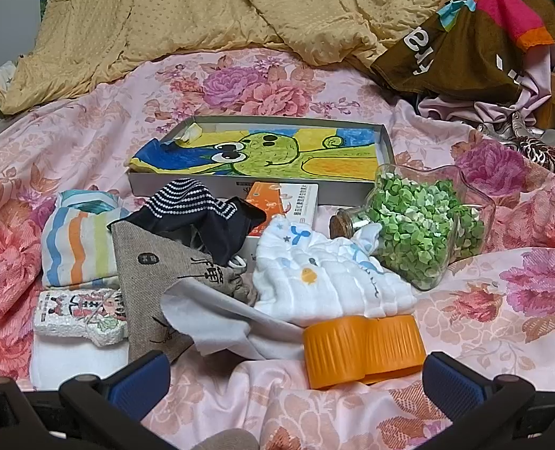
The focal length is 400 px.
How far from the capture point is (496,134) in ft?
1.869

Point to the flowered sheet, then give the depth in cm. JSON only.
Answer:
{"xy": [531, 348], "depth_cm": 24.6}

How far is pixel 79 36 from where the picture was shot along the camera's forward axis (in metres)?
0.911

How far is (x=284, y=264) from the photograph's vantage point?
29.3 centimetres

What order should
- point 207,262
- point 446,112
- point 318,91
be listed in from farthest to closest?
point 318,91 → point 446,112 → point 207,262

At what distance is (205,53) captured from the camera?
82.4 cm

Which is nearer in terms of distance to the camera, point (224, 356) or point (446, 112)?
point (224, 356)

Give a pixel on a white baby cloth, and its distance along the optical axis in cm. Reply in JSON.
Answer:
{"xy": [334, 273], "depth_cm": 27.9}

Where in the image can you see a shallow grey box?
[164,180]

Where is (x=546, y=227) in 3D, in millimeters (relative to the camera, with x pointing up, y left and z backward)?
(4, -277, -341)

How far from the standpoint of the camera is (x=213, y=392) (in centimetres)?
23.3

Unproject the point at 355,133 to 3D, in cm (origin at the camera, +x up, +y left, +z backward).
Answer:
(15.8, -13.1, -65.8)

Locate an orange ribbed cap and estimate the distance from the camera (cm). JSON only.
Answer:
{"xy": [364, 350], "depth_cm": 24.2}

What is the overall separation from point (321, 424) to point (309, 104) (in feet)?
2.174

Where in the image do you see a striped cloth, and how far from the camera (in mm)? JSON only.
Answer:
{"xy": [79, 247], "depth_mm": 307}

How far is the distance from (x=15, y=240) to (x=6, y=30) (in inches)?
51.96

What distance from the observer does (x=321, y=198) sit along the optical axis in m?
0.467

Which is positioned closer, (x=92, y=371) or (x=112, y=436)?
(x=112, y=436)

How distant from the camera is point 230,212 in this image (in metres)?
0.355

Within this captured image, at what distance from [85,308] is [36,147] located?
32.5cm

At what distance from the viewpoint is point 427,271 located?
0.348m

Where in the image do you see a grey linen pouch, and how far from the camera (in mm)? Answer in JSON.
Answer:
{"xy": [154, 295], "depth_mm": 237}

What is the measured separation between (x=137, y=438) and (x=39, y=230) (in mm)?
386
